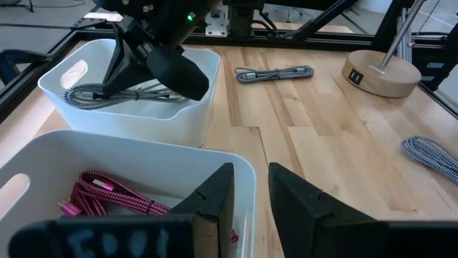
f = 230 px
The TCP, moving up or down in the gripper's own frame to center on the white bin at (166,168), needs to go 0.056 m down.
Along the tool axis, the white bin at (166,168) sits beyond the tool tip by 0.106 m.
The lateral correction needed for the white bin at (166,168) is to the left.
